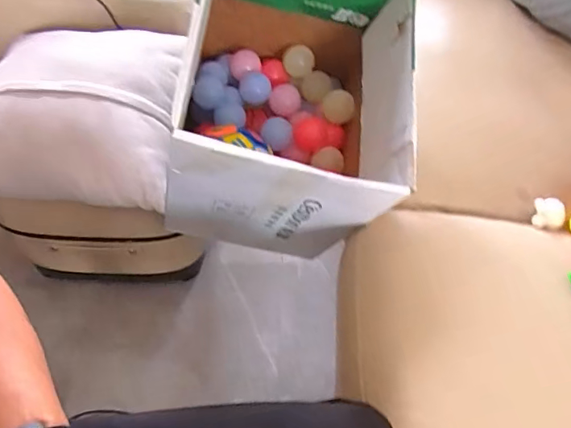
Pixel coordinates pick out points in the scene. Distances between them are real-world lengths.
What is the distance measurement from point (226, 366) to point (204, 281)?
0.600 feet

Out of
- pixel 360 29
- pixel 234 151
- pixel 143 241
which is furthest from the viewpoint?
pixel 143 241

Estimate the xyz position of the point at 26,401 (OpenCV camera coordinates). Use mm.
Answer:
(-172, 124, 299)

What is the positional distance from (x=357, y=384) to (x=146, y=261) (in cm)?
53.5

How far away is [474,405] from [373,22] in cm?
54.2

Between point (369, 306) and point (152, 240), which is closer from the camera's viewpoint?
point (369, 306)

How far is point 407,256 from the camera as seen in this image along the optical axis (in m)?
0.591

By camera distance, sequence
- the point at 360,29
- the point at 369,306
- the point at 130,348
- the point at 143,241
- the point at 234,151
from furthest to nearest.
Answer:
the point at 130,348 > the point at 143,241 > the point at 360,29 > the point at 369,306 > the point at 234,151

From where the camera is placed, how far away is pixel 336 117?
0.791 meters

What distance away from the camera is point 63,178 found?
70.6 cm

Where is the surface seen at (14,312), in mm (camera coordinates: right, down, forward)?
(-212, 77, 352)

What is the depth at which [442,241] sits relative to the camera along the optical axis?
59.1 centimetres

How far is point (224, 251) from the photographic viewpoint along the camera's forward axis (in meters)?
1.346

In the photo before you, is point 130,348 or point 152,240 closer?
point 152,240

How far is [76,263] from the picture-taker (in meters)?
0.911

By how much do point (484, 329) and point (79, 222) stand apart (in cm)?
67.0

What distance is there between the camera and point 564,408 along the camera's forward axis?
0.495 metres

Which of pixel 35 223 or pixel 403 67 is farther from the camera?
pixel 35 223

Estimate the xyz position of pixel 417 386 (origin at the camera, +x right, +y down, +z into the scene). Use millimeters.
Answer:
(141, 186, 511)

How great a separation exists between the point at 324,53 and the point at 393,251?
39.1cm

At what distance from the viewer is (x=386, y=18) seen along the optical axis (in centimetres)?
68.8

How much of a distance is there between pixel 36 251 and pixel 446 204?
0.753m

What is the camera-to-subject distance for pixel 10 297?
0.360 meters
